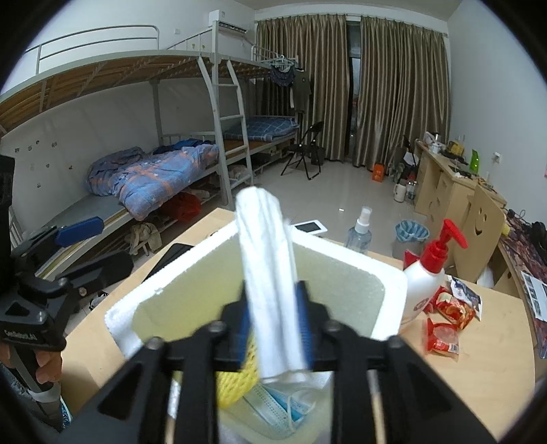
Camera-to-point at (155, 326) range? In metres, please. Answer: 0.13 metres
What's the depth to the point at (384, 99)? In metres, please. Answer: 2.33 metres
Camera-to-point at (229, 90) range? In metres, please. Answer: 2.71 metres
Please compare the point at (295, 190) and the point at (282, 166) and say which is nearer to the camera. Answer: The point at (295, 190)
